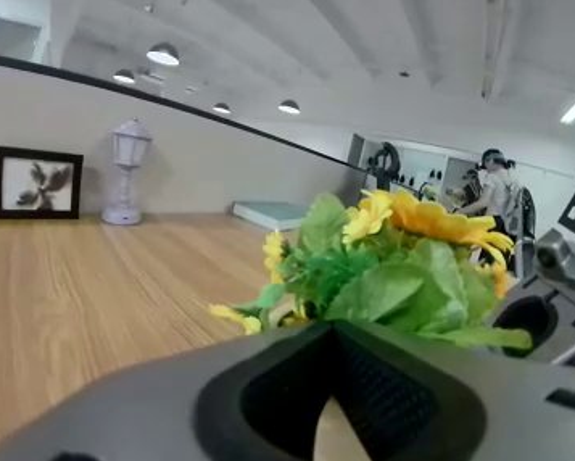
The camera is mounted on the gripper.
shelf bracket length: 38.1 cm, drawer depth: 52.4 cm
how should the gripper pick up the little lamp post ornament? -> gently around its thin post, keeping it upright
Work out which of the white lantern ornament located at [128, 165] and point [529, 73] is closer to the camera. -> white lantern ornament located at [128, 165]
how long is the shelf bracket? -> 38.1 cm
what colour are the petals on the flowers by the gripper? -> yellow and orange
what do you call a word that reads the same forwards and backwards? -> a palindrome
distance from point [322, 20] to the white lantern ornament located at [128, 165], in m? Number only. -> 4.24
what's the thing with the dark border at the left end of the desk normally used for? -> displaying a picture
